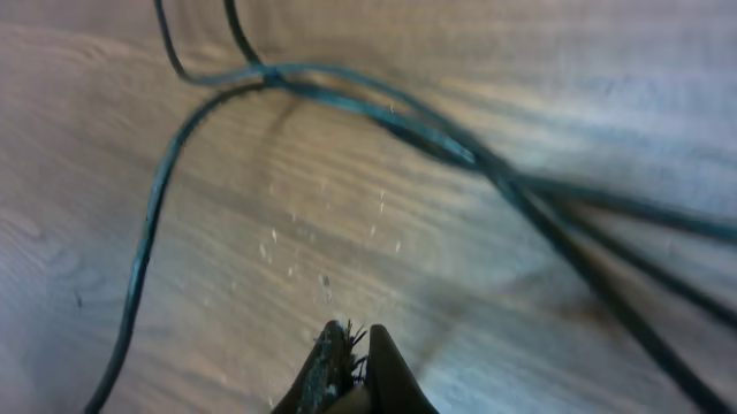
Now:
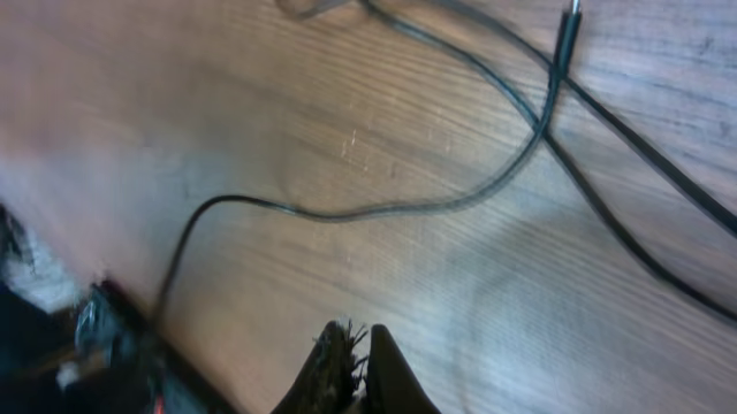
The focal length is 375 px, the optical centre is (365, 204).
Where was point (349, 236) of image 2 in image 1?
[271, 369]
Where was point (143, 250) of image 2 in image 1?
[23, 377]
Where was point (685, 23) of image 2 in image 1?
[721, 61]
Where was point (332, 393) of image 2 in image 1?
on the gripper
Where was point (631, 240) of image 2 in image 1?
[700, 396]
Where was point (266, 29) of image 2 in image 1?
[177, 98]
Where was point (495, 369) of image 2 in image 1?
out of view
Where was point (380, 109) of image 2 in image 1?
[308, 192]
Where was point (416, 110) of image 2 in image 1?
[353, 193]
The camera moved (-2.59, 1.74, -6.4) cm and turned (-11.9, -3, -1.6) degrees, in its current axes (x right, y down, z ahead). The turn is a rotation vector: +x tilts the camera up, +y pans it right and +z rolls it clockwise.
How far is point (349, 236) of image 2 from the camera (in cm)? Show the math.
In image 1: (271, 369)
Lens distortion: small
Corrected for the turn = (271, 369) rotated by (11.9, 3, 1.6) degrees = (294, 279)
Disparity in x = 294 - 349 = -55 px
Pixels from centre = 294 - 365 = -71 px
Depth = (focal length · move right - pixels from centre · move ahead) / disparity = (375 · (-2.59) - (-71) · (-6.4)) / (-55) = (-971.25 - 454.4) / (-55) = -1425.65 / (-55) = 25.9 cm
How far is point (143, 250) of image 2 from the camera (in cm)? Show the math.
In image 1: (23, 377)
Lens distortion: small
Corrected for the turn = (23, 377) rotated by (11.9, 3, 1.6) degrees = (74, 276)
Disparity in x = 74 - 143 = -69 px
Pixels from centre = 74 - 365 = -291 px
Depth = (focal length · move right - pixels from centre · move ahead) / disparity = (375 · (-2.59) - (-291) · (-6.4)) / (-69) = (-971.25 - 1862.4) / (-69) = -2833.65 / (-69) = 41.1 cm
